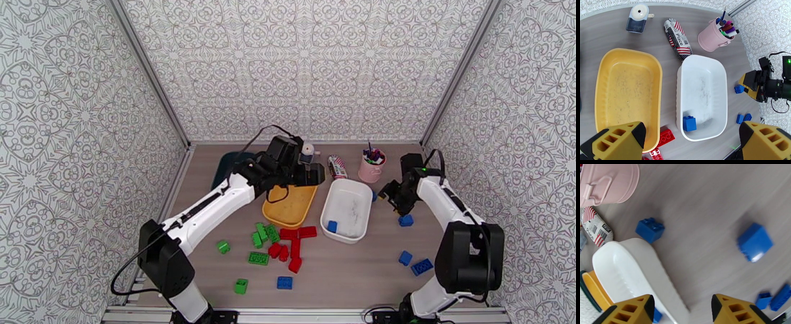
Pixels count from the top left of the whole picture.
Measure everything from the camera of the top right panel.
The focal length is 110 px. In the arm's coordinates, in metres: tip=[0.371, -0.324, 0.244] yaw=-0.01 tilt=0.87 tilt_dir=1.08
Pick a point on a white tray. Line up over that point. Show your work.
White tray: at (703, 65)
Spot straight below the gripper: (650, 113)
Gap right in the image ~ 0.162 m
Gap up in the image ~ 0.160 m
Image right, in the arm's axes = (cos(yaw), sin(yaw)) = (cos(-0.01), sin(-0.01)) = (1.000, -0.010)
Image up, in the arm's axes = (-sin(yaw), cos(yaw)) = (0.010, 1.000)
Move = gap right * image right + gap up * image up = 0.162 * (1.000, -0.010) + 0.160 * (0.010, 1.000) = (0.164, 0.158) m
Goal = tip + move = (0.371, -0.324) + (0.164, 0.158) = (0.535, -0.166) m
Length of the move = sqrt(0.164**2 + 0.158**2) = 0.228 m
Lined up before the move (within 0.02 m)? 0.228 >= 0.02, so no
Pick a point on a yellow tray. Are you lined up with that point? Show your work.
Yellow tray: at (603, 79)
Spot straight below the gripper: (650, 113)
Gap right in the image ~ -0.142 m
Gap up in the image ~ 0.077 m
Image right, in the arm's axes = (cos(yaw), sin(yaw)) = (cos(-0.01), sin(-0.01)) = (1.000, -0.010)
Image up, in the arm's axes = (-sin(yaw), cos(yaw)) = (0.010, 1.000)
Move = gap right * image right + gap up * image up = -0.142 * (1.000, -0.010) + 0.077 * (0.010, 1.000) = (-0.141, 0.078) m
Goal = tip + move = (0.371, -0.324) + (-0.141, 0.078) = (0.230, -0.246) m
Length of the move = sqrt((-0.141)**2 + 0.078**2) = 0.161 m
Lined up (within 0.02 m)? 0.161 >= 0.02, so no
